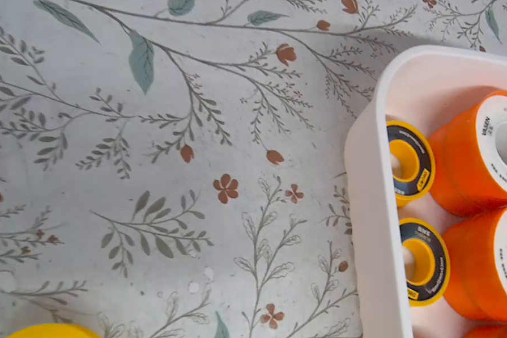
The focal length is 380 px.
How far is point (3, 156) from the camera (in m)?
0.202
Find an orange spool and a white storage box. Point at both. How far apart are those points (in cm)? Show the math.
Orange spool: pixel (494, 146), depth ≈ 24.3 cm
White storage box: pixel (434, 81), depth ≈ 25.5 cm
Difference in the image plane ≈ 5.4 cm
Depth difference = 25.5 − 24.3 = 1.2 cm
Total distance = √(difference in the image plane² + depth difference²) = √(5.4² + 1.2²) = 5.5 cm
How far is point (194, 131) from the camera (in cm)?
23.6
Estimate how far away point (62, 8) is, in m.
0.225
